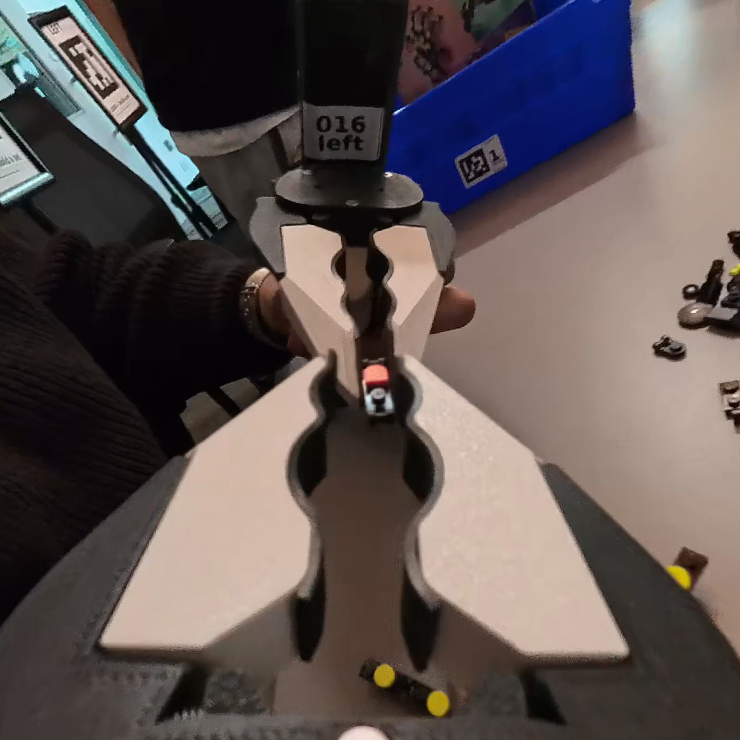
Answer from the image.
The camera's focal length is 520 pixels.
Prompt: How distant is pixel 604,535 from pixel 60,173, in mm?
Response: They're about 1466 mm apart.

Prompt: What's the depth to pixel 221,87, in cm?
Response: 82.7 cm or so.

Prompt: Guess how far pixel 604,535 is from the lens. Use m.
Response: Around 0.078 m.

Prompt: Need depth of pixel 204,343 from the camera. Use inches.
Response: Looks like 15.4 in.

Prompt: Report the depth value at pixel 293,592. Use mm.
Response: It's 68 mm away.

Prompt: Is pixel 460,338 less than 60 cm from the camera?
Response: Yes.

